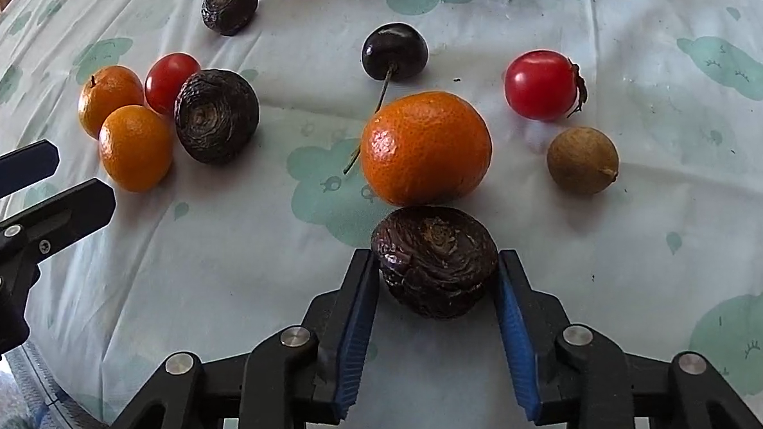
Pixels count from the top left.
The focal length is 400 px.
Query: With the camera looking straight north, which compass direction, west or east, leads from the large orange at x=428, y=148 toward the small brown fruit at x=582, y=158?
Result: east
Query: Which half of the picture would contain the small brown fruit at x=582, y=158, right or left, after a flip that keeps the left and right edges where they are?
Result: right
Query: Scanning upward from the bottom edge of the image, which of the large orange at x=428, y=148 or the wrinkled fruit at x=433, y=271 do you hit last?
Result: the large orange
